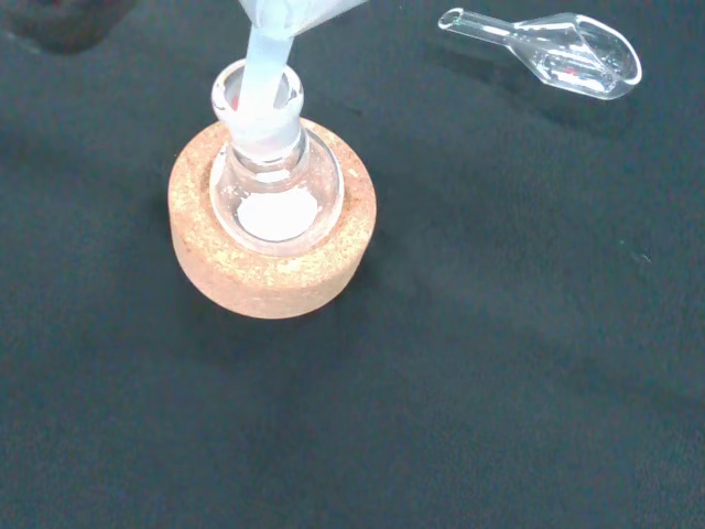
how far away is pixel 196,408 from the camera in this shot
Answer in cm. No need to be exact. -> 25 cm
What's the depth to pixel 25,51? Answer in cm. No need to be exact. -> 30 cm
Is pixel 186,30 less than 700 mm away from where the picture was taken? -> yes
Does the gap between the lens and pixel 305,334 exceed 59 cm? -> no
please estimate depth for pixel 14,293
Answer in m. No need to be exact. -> 0.25 m
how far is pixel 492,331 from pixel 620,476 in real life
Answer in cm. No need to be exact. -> 8 cm
